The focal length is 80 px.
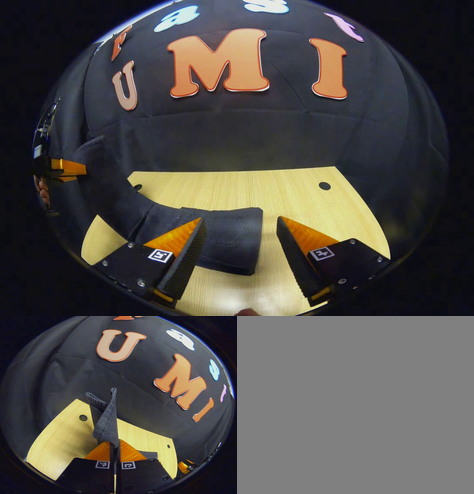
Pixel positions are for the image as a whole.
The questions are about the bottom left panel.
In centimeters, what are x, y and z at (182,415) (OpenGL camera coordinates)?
(50.6, -8.6, -46.3)

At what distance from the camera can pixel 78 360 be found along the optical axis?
0.417 m

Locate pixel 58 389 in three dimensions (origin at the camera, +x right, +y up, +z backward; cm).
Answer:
(-51.8, 16.1, -53.5)

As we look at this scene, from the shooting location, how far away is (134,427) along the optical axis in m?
0.638

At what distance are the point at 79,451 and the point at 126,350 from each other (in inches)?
25.82

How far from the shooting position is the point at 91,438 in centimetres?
39.9

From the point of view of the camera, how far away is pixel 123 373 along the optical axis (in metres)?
0.428

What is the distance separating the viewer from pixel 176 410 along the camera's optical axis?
1.523 ft

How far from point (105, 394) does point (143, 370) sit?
31.2cm

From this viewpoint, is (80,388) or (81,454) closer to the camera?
(81,454)

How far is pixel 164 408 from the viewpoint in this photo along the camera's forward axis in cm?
48.3

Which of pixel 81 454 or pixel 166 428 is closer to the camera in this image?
pixel 81 454

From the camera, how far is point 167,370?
0.341 meters

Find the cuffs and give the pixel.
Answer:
(105, 419)

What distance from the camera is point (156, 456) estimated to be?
0.448m

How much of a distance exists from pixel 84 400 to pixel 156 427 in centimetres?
67.8

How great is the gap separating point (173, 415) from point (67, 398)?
91.5cm
